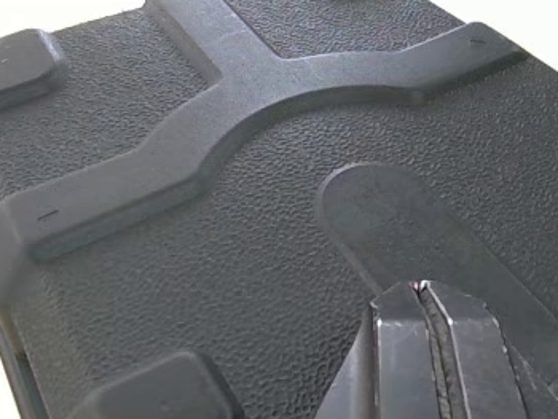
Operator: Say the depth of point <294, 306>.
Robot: 114 millimetres
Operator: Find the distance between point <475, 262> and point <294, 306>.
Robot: 35 millimetres
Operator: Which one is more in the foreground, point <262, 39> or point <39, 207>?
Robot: point <39, 207>
